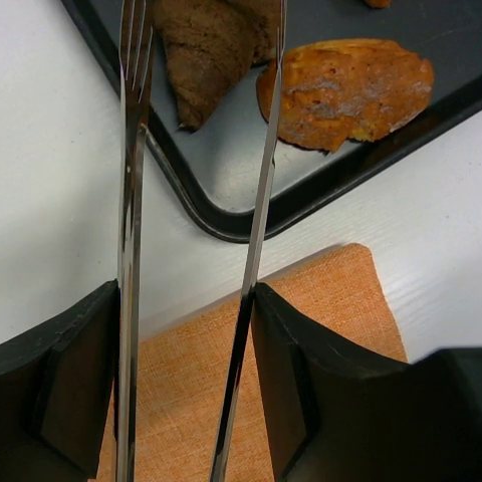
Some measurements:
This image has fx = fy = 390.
If someone looks at this photo as it is, which side, right or left, should they search for the tray at pixel (468, 37)?
Answer:
right
If the two vertical halves of the frame changed places, would the part of the tray at pixel (468, 37) be found to the right of the centre line?
Answer:
no
